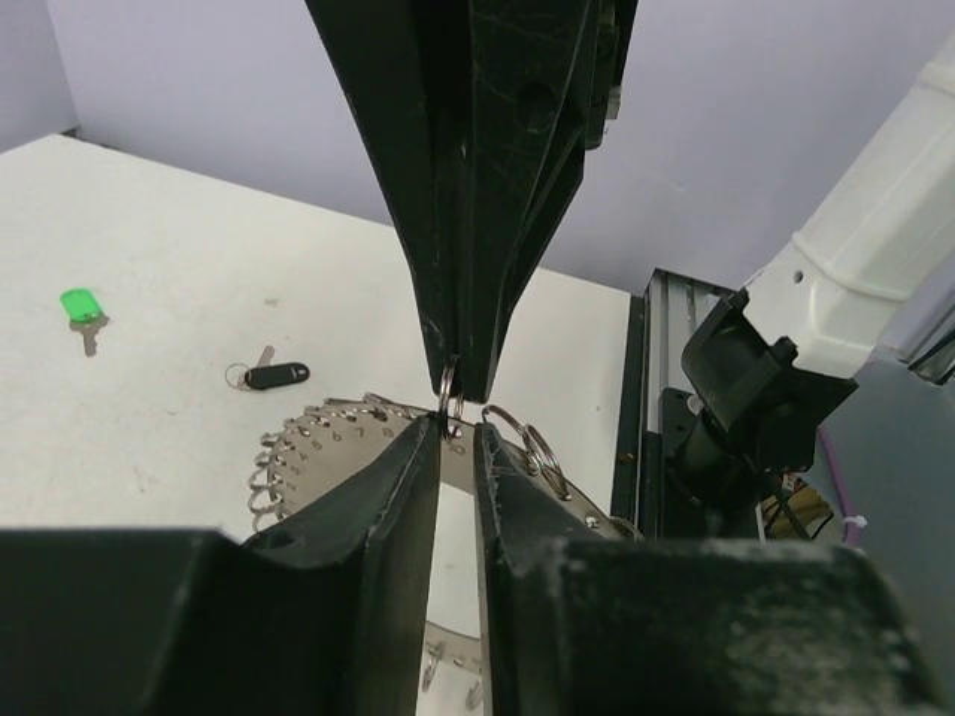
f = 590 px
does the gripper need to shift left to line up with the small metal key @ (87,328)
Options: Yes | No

Yes

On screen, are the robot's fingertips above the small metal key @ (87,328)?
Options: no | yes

no

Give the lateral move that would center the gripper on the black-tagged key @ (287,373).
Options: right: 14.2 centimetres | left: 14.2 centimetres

left: 14.2 centimetres

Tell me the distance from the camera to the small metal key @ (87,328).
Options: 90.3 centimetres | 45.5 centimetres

45.5 centimetres

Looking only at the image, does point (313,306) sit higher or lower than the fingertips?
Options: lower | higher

higher

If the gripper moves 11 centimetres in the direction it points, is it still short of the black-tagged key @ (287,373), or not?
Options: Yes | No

Yes

